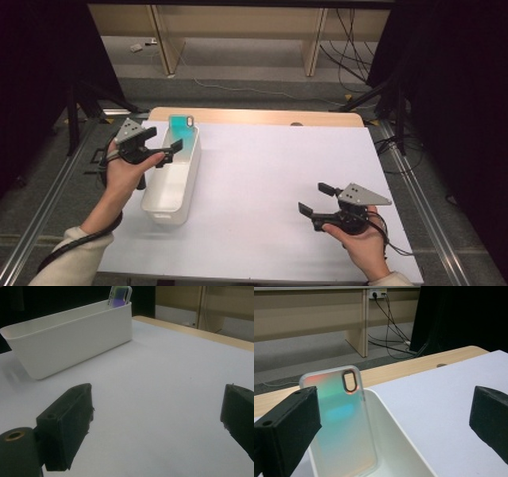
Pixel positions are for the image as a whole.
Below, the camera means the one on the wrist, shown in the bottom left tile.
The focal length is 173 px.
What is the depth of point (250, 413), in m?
0.08
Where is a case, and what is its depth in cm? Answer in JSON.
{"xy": [119, 294], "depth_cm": 44.0}
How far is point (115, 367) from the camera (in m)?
0.36
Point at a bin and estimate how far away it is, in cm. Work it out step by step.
Position in the image: (71, 337)
Opposite edges: (15, 355), (131, 312)
Apparent size = sqrt((131 - 15)**2 + (355 - 312)**2) = 124 px
Actual size ~ 25.8 cm
Depth = focal length * actual size / apparent size = 173 * 25.8 / 124 = 36.0 cm
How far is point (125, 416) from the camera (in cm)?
25.8
